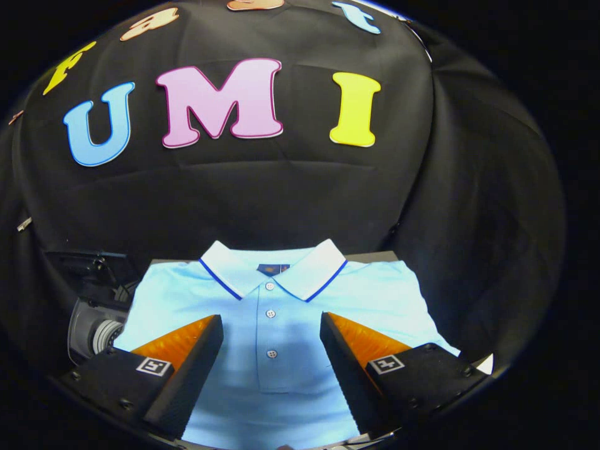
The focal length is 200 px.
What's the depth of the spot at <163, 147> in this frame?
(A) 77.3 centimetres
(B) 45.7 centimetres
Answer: (B)
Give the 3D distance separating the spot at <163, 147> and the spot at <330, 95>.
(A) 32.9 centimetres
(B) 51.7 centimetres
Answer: (B)
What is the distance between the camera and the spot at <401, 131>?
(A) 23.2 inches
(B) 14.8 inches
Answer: (A)
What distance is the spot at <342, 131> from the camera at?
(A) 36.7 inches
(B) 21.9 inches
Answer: (B)
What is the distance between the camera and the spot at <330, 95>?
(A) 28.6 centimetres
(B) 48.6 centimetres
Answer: (B)
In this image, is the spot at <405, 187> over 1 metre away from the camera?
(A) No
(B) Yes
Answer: (A)
